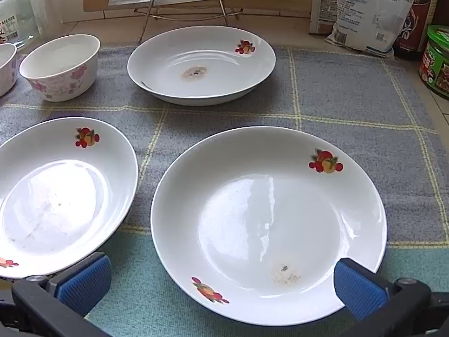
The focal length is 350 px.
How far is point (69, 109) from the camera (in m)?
0.401
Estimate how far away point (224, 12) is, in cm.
47.5
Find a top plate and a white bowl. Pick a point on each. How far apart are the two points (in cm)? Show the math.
Top plate: at (200, 64), depth ≈ 44.5 cm
White bowl: at (48, 62), depth ≈ 42.1 cm
Difference across the image ≈ 21.5 cm
Depth difference = 44.5 − 42.1 = 2.4 cm
Distance = √(difference across the image² + depth difference²) = √(21.5² + 2.4²) = 21.6 cm
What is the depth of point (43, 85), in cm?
36.9
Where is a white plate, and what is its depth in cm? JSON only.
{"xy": [252, 229], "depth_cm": 28.1}
